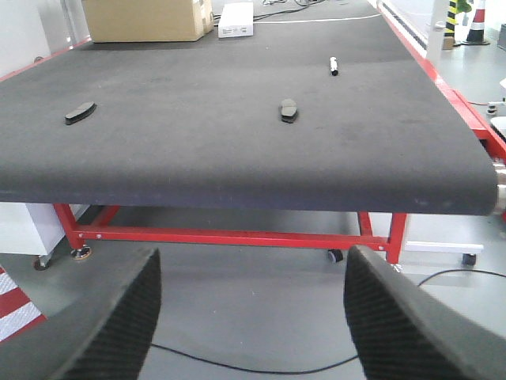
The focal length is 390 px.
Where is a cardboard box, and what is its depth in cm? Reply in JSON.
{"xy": [146, 17], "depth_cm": 154.9}
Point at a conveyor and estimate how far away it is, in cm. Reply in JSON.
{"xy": [238, 151], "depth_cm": 72.0}
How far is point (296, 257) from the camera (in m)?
1.454
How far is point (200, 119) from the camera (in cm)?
86.2
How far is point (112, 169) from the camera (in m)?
0.710
